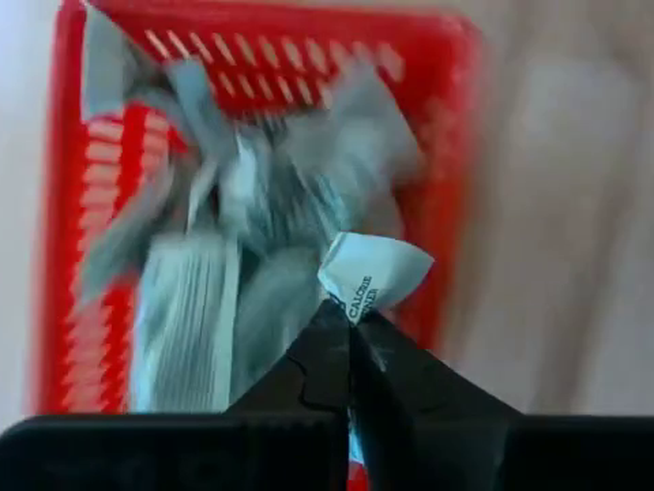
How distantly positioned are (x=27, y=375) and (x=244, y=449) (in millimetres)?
224

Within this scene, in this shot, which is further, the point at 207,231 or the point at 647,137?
the point at 647,137

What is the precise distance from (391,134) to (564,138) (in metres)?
0.074

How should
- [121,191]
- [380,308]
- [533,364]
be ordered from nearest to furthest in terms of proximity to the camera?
1. [380,308]
2. [121,191]
3. [533,364]

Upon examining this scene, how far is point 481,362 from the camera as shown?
6.86 inches

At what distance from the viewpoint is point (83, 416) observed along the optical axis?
0.035 metres

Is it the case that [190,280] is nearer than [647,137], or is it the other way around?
[190,280]

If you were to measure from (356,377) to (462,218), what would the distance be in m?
0.102

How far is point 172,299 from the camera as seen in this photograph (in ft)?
0.443

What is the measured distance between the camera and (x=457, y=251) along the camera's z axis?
17.3 cm

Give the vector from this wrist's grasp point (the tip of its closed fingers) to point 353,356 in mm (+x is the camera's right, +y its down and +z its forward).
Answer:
(-1, 2, -22)

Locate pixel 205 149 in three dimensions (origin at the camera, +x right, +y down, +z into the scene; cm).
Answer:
(-4.0, -3.2, 14.4)

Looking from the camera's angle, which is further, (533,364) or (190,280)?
(533,364)

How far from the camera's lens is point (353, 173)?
0.433 ft

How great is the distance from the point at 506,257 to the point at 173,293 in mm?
121

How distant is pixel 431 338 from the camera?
176 mm

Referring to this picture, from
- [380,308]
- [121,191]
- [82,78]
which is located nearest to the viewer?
[380,308]

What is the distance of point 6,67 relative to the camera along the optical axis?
196 millimetres

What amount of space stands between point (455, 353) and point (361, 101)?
104mm

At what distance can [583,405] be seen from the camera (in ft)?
0.557

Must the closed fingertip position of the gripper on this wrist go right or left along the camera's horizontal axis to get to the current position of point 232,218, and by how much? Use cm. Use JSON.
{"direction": "left", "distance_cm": 3.6}

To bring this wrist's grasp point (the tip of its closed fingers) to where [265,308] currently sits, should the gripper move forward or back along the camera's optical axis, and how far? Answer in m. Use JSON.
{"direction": "forward", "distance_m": 0.025}

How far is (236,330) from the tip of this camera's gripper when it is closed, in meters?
0.043

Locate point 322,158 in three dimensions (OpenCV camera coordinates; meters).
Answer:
(-0.002, -0.026, 0.133)

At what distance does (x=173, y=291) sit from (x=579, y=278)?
5.72 inches

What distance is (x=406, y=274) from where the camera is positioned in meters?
0.105

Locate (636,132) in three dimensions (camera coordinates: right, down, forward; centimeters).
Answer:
(11.1, -4.0, 16.1)
